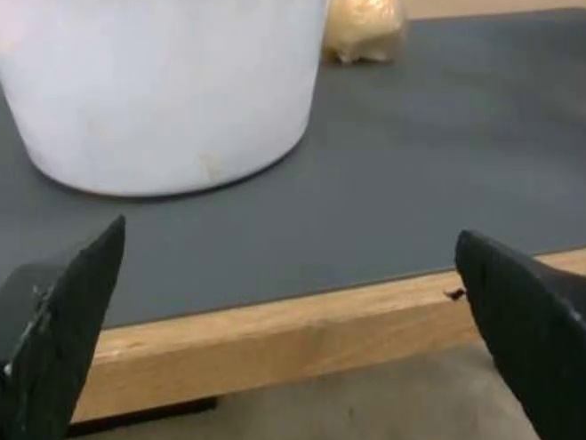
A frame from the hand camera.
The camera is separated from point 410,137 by 30.7 centimeters.
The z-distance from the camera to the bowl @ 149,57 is 20.4 centimeters.
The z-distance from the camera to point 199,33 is 20.7 centimeters.
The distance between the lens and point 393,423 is 110.8 centimeters.
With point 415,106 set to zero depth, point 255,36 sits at -12.4 centimeters.
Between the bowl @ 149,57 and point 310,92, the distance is 11.5 centimeters.
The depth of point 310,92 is 28.8 centimeters.
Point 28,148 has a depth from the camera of 25.3 centimeters.
